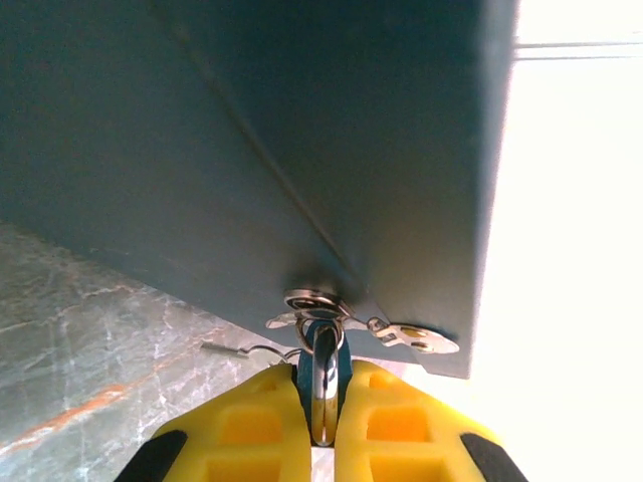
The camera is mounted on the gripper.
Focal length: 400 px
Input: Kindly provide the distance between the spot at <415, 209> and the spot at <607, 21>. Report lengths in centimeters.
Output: 75.5 centimeters
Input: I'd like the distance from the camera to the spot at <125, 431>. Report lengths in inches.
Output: 4.8 inches
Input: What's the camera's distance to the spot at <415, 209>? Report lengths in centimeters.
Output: 4.7 centimeters
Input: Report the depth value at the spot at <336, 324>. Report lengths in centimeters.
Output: 7.9 centimeters
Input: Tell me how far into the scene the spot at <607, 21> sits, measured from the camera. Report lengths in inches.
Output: 23.0 inches
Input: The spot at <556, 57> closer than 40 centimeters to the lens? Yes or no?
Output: No
